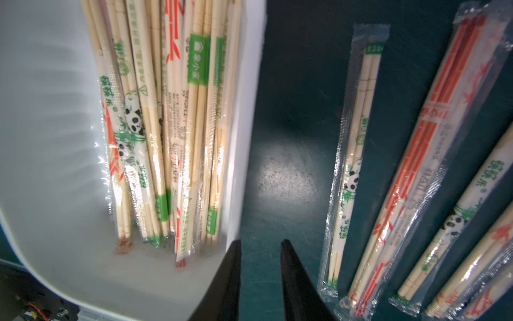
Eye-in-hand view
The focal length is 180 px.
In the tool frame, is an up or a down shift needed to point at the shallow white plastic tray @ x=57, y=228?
down
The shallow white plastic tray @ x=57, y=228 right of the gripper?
nope
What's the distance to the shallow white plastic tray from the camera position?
around 15cm
